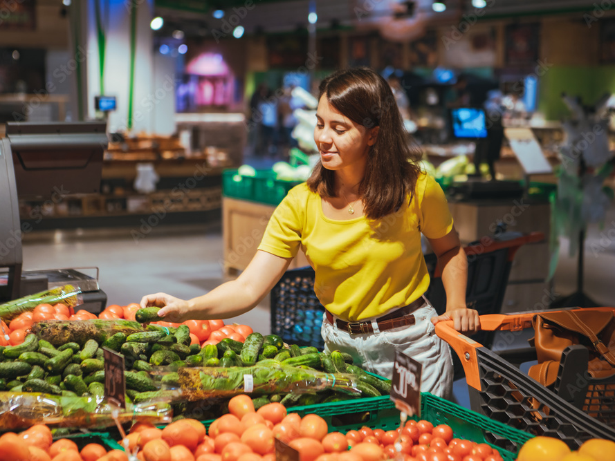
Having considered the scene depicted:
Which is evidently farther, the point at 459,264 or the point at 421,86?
the point at 421,86

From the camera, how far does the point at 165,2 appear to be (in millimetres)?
10786

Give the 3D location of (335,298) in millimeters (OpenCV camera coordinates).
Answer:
(83, 201, 1984)

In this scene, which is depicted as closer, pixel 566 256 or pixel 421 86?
pixel 566 256

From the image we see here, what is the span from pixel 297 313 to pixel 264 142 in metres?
16.6

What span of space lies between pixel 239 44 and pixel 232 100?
5.87ft

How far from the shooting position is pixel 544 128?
44.8 ft

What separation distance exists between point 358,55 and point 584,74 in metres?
5.81

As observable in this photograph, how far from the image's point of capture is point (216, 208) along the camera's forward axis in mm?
9303

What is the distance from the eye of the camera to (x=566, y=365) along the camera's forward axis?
1.44m

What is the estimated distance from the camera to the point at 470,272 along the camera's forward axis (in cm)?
284

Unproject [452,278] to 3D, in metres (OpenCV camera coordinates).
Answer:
(0.43, 0.14, 2.02)

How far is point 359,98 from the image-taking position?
179cm

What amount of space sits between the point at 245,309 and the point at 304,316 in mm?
989

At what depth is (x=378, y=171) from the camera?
6.21ft

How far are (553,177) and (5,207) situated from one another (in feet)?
25.4

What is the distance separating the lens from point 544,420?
57.8 inches

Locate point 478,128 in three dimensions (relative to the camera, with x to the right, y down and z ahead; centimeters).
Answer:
(130, -78, 513)

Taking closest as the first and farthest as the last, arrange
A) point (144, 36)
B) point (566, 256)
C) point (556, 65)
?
point (566, 256)
point (144, 36)
point (556, 65)

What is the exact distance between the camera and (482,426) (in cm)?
153

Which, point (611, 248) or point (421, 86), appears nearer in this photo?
point (611, 248)

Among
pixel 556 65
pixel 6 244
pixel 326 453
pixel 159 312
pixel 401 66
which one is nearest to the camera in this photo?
pixel 326 453

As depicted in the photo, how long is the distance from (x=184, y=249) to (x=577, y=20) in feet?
33.1
